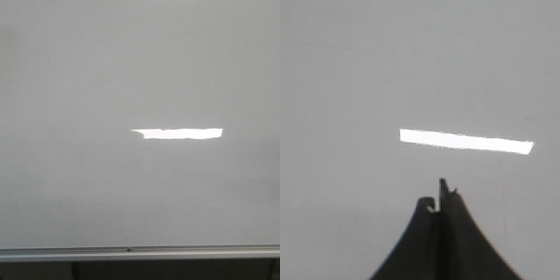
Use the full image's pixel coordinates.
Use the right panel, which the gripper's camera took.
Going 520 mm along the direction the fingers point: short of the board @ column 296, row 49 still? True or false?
False.

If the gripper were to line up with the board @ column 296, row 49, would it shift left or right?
Left.

